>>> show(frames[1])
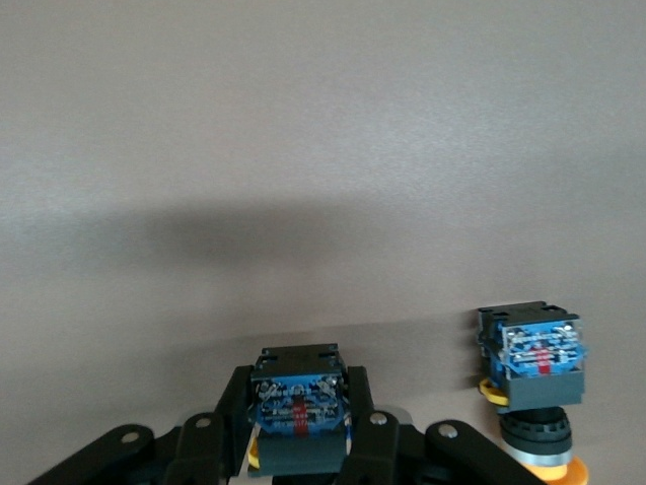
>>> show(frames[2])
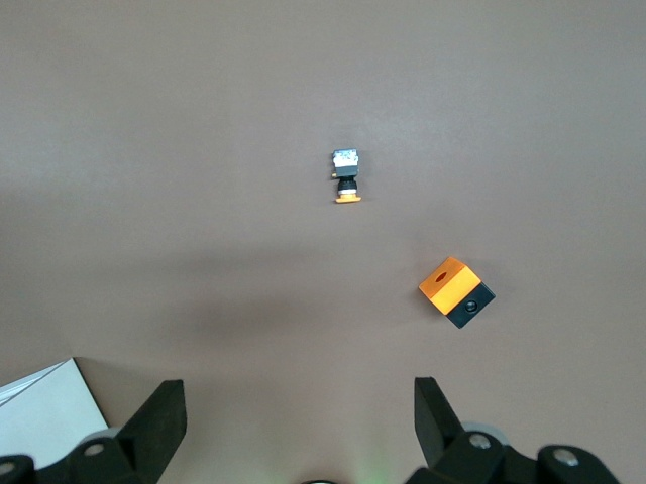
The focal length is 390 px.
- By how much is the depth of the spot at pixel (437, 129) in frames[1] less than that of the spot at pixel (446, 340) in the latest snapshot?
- 46.7 centimetres
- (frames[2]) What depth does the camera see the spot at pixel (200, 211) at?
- 61.2 centimetres
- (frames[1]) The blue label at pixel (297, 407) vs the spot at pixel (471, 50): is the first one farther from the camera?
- no
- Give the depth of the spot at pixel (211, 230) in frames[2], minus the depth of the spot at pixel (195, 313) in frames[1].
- 42.9 centimetres
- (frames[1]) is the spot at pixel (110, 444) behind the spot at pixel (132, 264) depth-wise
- no
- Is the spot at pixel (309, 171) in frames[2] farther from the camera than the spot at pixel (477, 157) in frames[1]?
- yes
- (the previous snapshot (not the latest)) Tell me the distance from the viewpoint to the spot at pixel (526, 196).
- 17.9 centimetres
